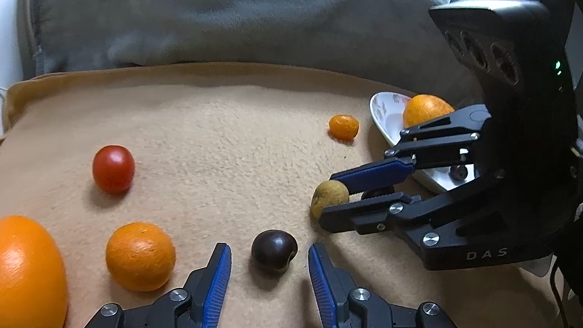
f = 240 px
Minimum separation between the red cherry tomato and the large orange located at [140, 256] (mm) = 39
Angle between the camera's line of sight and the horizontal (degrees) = 44
